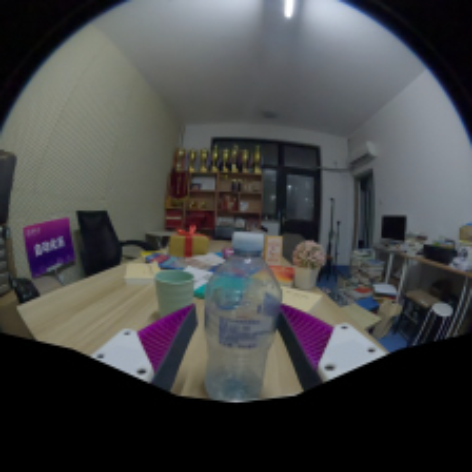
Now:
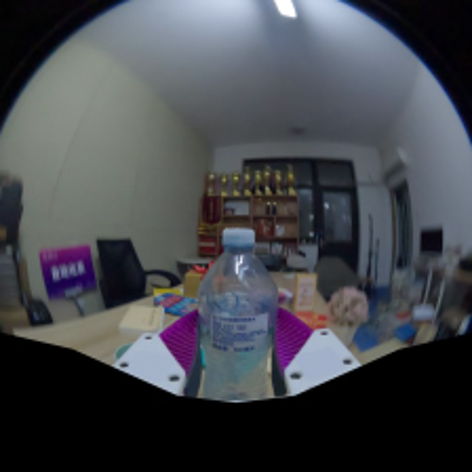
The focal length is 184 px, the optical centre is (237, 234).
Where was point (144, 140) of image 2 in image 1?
[123, 115]
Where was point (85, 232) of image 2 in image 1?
[65, 206]
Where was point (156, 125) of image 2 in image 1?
[136, 101]
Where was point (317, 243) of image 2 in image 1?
[279, 220]
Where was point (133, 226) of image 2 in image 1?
[108, 199]
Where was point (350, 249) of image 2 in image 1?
[311, 228]
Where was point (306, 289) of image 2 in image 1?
[274, 248]
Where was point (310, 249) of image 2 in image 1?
[272, 225]
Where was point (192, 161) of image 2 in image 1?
[164, 136]
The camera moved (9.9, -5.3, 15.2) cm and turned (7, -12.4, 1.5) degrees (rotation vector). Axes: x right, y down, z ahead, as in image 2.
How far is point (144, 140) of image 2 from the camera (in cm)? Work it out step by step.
In image 1: (123, 115)
Lens distortion: too large to triangulate
Depth ~ 193.4 cm
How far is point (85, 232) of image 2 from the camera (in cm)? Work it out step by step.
In image 1: (65, 206)
Lens distortion: too large to triangulate
Depth ~ 128.0 cm
